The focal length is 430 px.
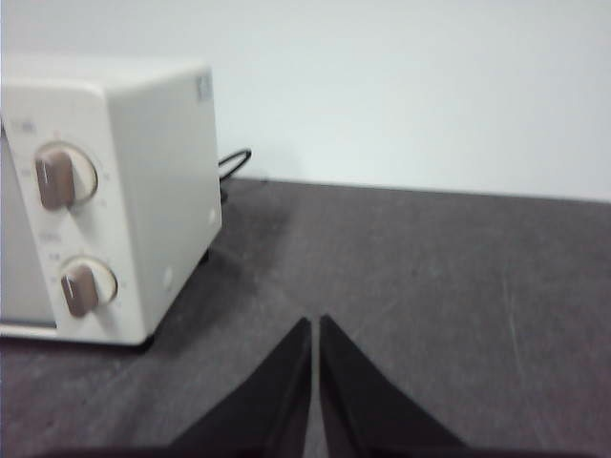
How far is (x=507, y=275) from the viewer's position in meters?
0.47

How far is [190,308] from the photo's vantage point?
390 mm

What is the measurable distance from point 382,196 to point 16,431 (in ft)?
1.75

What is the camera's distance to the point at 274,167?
28.13 inches

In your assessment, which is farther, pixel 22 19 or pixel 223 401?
pixel 22 19

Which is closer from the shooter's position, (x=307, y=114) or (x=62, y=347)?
(x=62, y=347)

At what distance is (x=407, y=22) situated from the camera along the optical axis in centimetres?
60.8

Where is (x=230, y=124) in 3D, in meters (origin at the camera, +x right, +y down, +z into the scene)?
(-0.132, -0.165, 0.689)

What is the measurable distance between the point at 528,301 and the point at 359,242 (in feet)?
0.63

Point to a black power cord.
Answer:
(232,162)

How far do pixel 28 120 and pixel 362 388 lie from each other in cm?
24.8

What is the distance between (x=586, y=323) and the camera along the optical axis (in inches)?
15.43

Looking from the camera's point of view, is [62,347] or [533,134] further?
[533,134]

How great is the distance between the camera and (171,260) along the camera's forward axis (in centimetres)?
33.9

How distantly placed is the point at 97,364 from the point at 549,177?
2.209 feet

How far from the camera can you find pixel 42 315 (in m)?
0.30

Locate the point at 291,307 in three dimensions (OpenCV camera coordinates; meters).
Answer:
(-0.020, 0.074, 0.397)

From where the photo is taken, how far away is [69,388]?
0.978 ft
